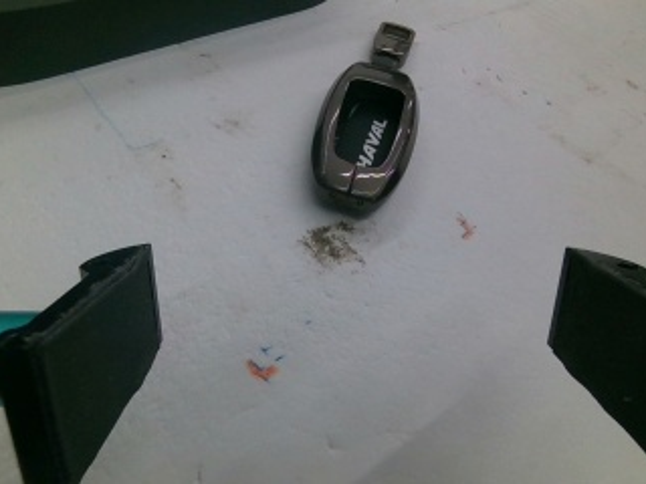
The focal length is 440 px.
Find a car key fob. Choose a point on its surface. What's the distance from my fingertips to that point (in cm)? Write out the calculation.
Where the fingertips would meet: at (348, 271), depth ≈ 11.4 cm
Car key fob: at (366, 132), depth ≈ 18.5 cm
Forward = object depth - fingertip depth = 18.5 - 11.4 = 7.1 cm
Right of the fingertips ≈ 1.4 cm
Down from the fingertips ≈ -5.4 cm
Total distance = sqrt(forward^2 + right^2 + down^2) = sqrt(7.1^2 + 1.4^2 + (-5.4)^2) = 9.0 cm
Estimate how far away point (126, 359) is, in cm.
7.9
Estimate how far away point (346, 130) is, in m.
0.183
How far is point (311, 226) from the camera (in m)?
0.166
